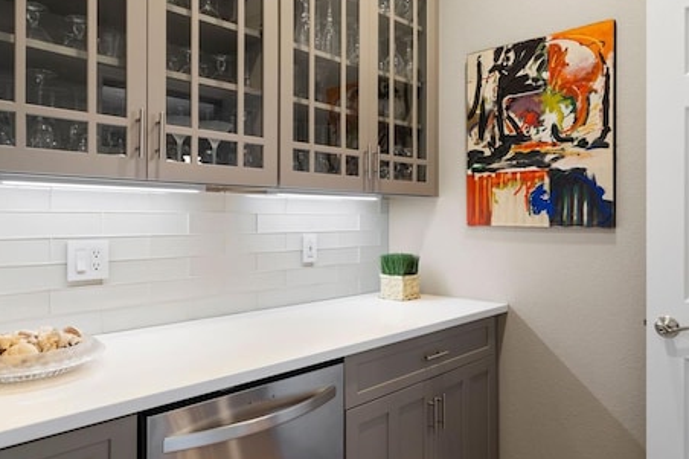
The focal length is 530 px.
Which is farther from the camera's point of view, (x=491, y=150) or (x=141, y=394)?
(x=491, y=150)

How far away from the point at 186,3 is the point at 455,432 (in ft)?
5.71

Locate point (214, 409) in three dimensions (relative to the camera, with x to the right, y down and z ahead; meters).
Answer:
(-0.31, 0.43, 1.26)

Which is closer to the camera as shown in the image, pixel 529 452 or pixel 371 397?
pixel 371 397

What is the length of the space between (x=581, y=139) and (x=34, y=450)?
6.42 feet

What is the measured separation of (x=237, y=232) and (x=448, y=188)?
3.28 ft

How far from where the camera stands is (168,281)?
1844 millimetres

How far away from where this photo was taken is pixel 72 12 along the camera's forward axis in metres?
1.35

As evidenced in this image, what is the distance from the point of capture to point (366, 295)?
257cm

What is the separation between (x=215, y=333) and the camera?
1.73 meters

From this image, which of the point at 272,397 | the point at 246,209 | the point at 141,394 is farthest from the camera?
the point at 246,209

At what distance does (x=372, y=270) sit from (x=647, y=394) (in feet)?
4.09

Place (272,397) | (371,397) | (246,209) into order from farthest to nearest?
(246,209), (371,397), (272,397)

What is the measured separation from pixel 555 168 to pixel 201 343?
1.46 metres

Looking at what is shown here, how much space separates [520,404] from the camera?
2249 mm

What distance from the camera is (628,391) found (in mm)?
1954

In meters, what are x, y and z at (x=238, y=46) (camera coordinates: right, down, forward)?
(-0.33, -0.58, 1.67)

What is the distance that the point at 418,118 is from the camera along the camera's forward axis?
7.80 feet

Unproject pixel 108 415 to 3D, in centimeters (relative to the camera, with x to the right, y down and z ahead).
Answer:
(-48, 38, 107)

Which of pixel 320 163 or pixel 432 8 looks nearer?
pixel 320 163

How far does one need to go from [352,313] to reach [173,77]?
1092 millimetres

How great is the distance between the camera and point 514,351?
2.27 metres

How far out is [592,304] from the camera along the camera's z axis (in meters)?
2.04
